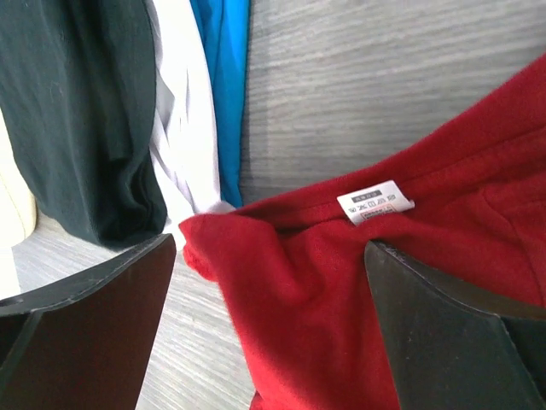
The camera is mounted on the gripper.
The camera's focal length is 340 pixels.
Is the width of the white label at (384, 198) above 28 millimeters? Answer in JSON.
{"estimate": false}

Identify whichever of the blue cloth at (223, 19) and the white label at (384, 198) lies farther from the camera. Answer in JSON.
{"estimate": "blue cloth"}

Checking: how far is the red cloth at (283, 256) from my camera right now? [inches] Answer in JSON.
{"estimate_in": 6.0}

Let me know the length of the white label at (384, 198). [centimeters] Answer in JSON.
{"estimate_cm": 2.4}

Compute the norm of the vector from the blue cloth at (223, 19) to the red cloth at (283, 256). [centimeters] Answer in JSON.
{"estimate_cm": 11.6}

